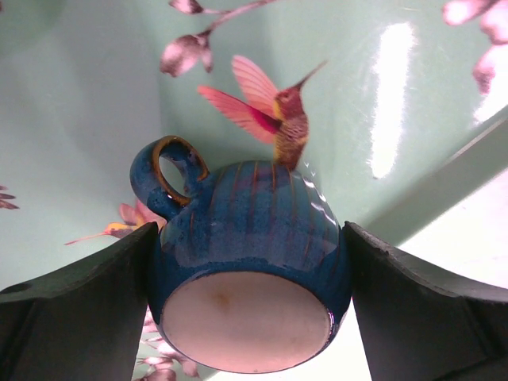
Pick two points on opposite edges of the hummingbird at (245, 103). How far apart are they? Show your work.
Actual size ≈ 4.7 cm
Endpoints: (203, 95), (306, 116)
Apparent size = √((306 - 203)² + (116 - 95)²) = 105 px
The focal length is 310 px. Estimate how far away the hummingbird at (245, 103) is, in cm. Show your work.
Depth = focal length · actual size / apparent size = 310 · 4.7 / 105 = 13.9 cm
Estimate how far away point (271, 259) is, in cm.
9.8
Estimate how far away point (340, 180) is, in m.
0.159
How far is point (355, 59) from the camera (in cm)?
12.8
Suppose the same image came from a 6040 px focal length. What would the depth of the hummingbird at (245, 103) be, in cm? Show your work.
Depth = focal length · actual size / apparent size = 6040 · 4.7 / 105 = 270.4 cm
